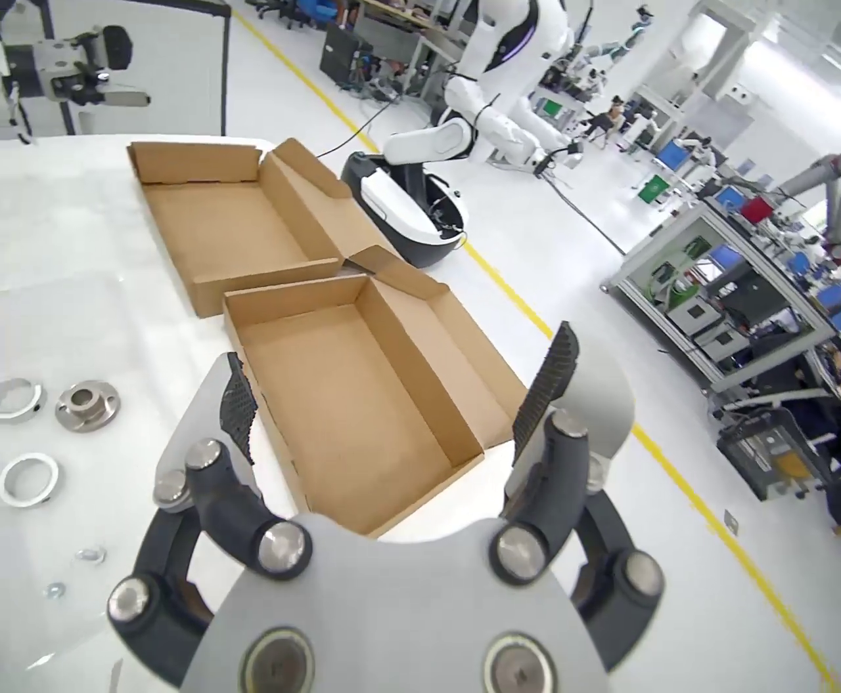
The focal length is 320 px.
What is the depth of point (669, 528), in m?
1.505
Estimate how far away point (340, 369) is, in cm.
46.4
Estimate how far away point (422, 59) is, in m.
3.580
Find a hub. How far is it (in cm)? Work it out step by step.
Pixel: (87, 405)
Edges: (76, 383), (99, 429)
Span in pixels = √((99 - 76)² + (429 - 383)²) = 51 px
Actual span ≈ 5.1 cm
Depth = focal length × actual span / span in pixels = 320 × 5.1 / 51 = 32.0 cm
